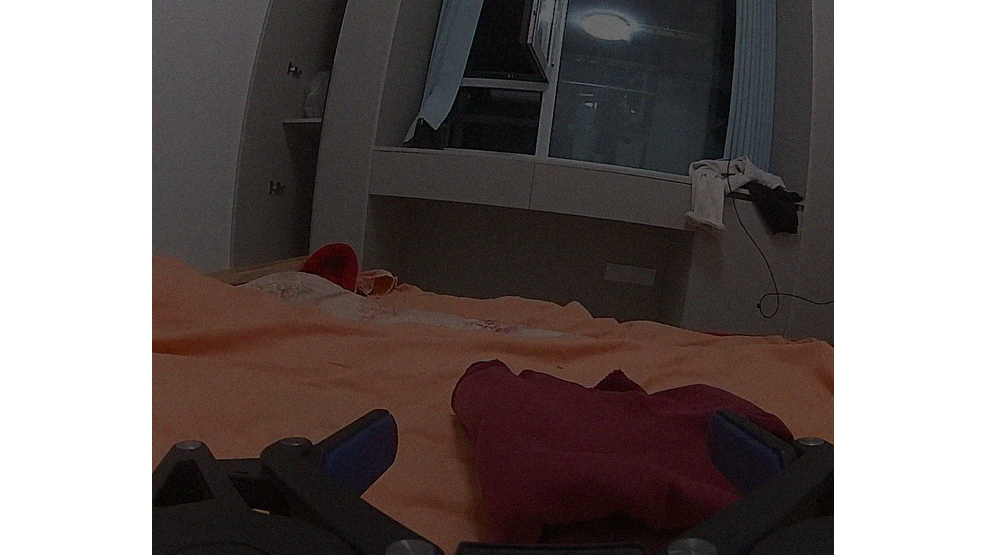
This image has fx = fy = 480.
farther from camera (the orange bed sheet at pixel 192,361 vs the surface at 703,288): The surface at 703,288
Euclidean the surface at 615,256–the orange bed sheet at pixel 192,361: 2.2 m
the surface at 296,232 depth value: 2.4 m
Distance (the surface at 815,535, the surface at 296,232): 2.6 m
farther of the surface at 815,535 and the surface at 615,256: The surface at 615,256
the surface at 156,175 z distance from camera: 1.5 m
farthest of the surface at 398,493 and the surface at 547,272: The surface at 547,272
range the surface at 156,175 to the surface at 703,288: 2.2 m
